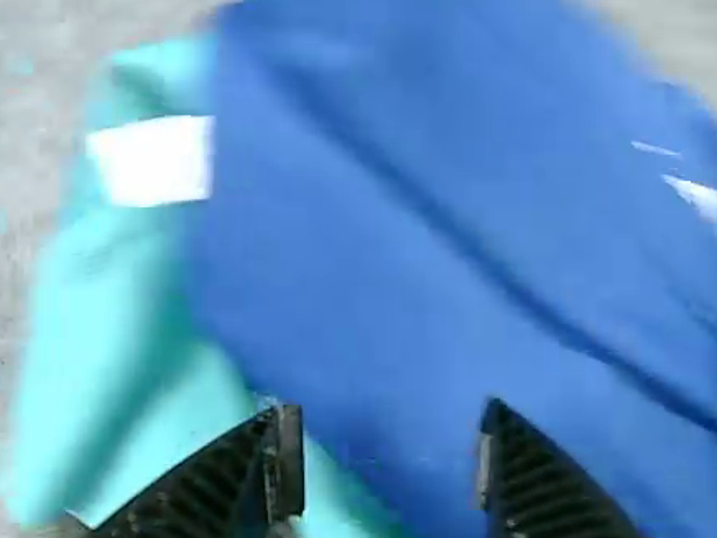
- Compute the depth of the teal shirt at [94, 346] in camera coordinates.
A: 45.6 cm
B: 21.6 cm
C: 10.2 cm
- B
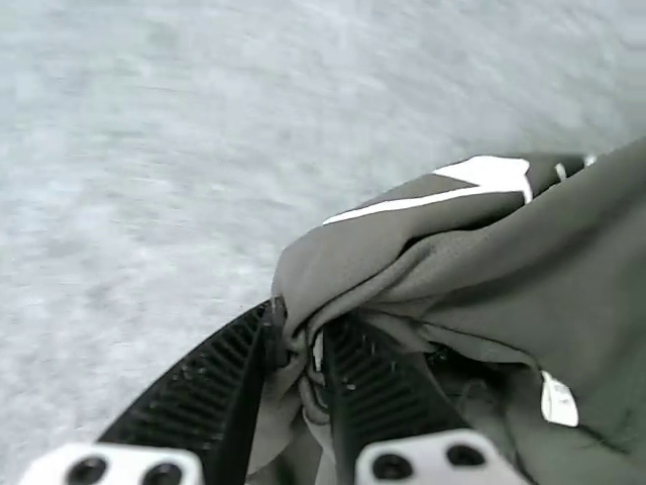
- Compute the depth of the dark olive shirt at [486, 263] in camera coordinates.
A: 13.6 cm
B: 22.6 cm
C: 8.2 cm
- A
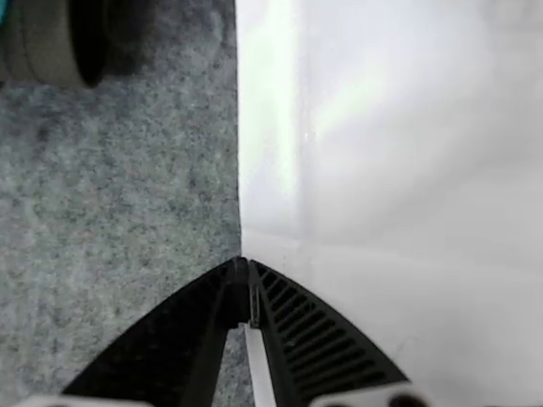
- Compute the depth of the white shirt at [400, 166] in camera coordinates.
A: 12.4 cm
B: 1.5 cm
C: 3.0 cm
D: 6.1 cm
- A
